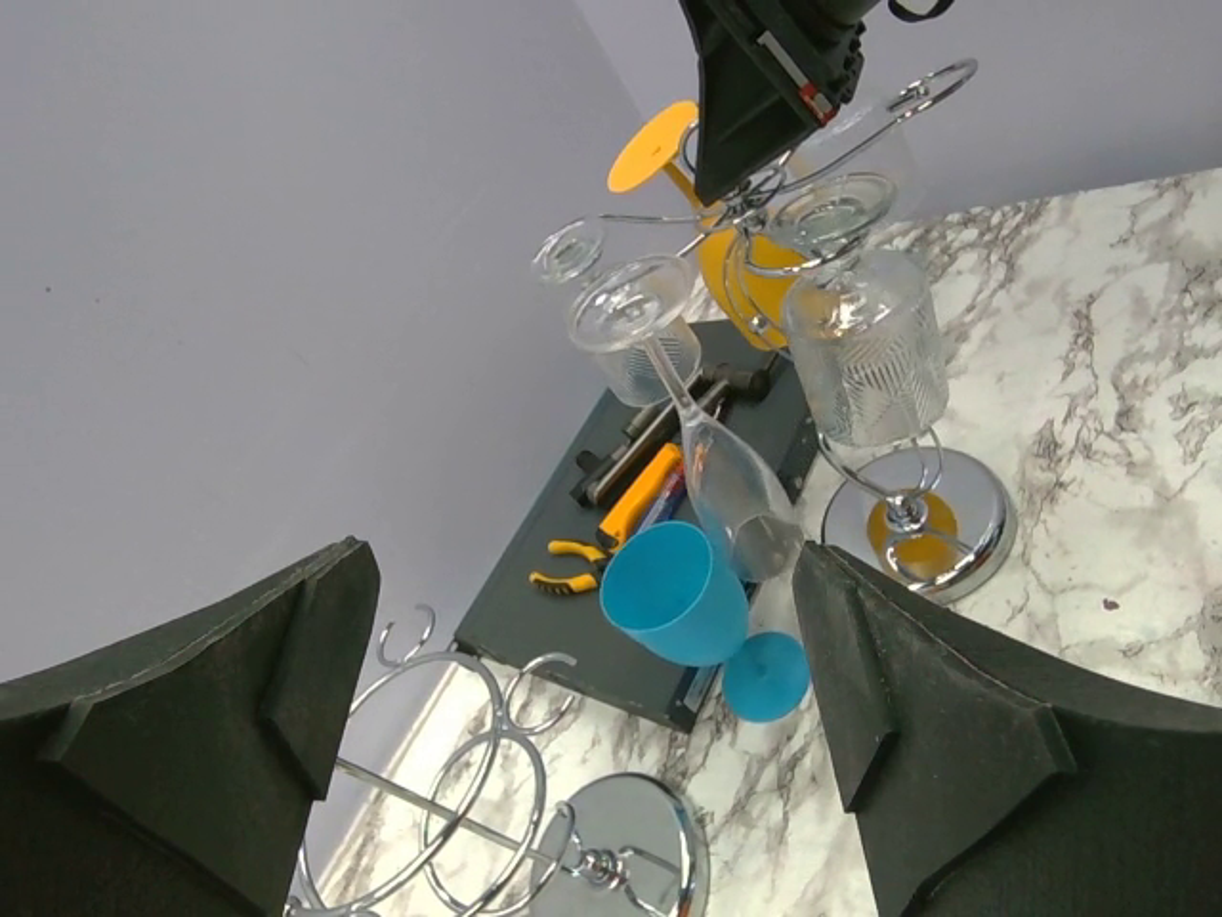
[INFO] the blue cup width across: 0.103 m.
